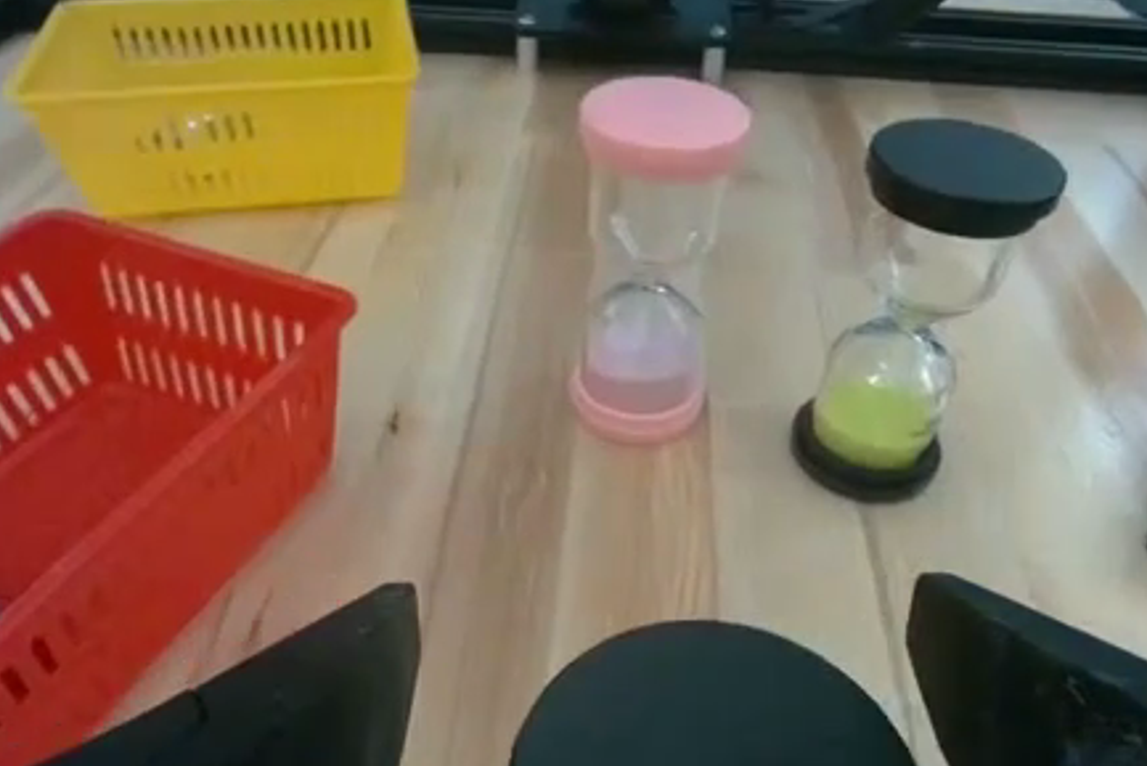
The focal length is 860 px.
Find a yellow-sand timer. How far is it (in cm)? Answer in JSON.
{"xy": [965, 181], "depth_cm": 19.7}
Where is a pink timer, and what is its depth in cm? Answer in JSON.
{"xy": [663, 125], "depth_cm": 21.2}
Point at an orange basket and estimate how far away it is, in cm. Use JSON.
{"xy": [41, 438], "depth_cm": 26.4}
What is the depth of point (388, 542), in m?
0.242
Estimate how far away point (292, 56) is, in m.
0.416
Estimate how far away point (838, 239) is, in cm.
36.8
